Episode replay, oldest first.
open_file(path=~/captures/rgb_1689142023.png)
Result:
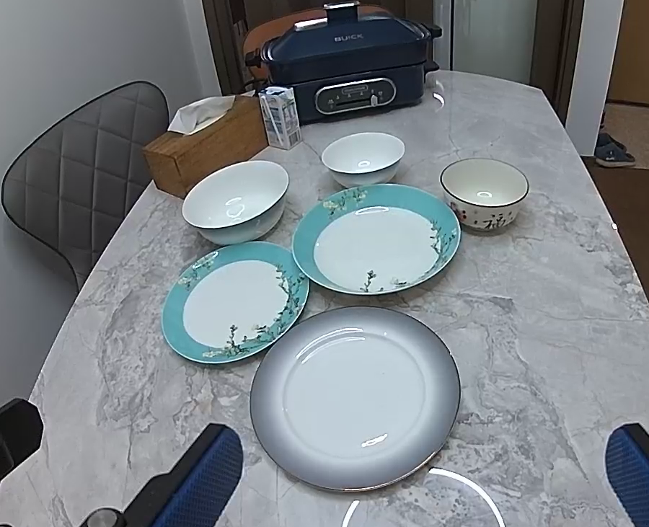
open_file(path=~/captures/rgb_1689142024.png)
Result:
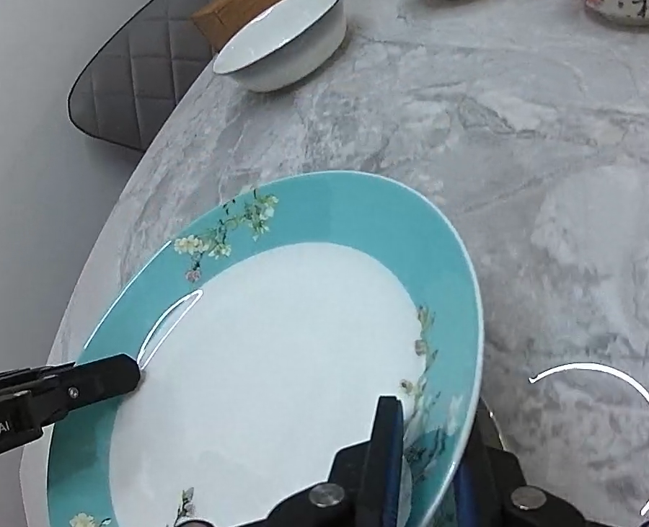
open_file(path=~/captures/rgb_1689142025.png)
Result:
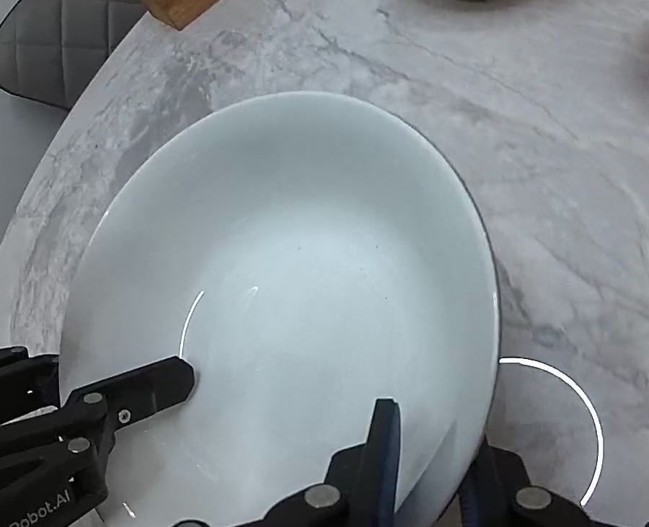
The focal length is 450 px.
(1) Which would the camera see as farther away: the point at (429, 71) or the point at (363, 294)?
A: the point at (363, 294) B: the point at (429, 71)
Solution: B
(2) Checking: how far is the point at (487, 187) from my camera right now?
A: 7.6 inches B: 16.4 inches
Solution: A
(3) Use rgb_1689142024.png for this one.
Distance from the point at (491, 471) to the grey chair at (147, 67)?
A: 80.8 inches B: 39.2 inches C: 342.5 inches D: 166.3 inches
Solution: B
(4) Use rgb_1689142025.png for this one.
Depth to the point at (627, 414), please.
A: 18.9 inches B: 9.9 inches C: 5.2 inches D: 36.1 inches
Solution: C
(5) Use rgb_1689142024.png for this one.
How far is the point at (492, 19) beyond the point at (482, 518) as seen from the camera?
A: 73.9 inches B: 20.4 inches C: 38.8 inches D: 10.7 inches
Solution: D
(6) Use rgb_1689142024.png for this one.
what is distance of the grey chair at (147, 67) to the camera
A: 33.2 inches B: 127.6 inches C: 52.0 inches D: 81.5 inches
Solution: A
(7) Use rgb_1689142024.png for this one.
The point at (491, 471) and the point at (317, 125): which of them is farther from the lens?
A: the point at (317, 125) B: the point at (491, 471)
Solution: A
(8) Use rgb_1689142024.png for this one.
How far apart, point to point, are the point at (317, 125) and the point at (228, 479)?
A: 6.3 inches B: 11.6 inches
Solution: B
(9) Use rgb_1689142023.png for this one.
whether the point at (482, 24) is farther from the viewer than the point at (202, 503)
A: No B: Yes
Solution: B
